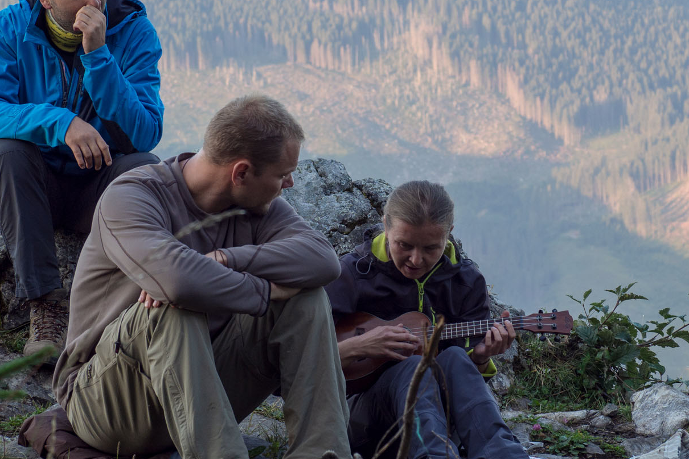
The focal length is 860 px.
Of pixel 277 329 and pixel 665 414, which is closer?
pixel 277 329

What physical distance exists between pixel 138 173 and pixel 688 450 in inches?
112

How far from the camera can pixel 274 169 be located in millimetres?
3654

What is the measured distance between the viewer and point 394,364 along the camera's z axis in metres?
4.07

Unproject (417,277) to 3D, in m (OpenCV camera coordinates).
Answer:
(0.37, 0.24, 4.34)

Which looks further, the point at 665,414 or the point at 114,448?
the point at 665,414

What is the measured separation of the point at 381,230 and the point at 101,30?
2.02 m

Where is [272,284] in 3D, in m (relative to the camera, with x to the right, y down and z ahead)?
(-0.29, 0.22, 3.48)

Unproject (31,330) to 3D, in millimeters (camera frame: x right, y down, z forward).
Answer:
(-1941, 626, 5402)

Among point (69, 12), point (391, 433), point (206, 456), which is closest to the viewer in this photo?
point (206, 456)

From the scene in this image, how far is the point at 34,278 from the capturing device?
5.06m

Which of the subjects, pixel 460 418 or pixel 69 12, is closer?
pixel 460 418

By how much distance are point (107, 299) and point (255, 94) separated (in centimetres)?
110

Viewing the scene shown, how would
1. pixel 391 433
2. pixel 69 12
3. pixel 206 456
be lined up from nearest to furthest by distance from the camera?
pixel 206 456 < pixel 391 433 < pixel 69 12

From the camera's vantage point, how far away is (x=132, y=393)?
3.41 meters

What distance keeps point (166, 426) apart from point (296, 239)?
3.04ft

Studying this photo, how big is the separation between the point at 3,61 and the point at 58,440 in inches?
100

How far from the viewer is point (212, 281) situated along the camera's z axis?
3.24 m

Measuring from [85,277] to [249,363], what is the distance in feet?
2.57

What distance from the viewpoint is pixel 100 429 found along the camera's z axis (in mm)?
3613

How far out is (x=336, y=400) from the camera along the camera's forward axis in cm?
344

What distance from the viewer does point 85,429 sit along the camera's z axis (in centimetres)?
368

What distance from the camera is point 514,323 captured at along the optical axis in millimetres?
4666
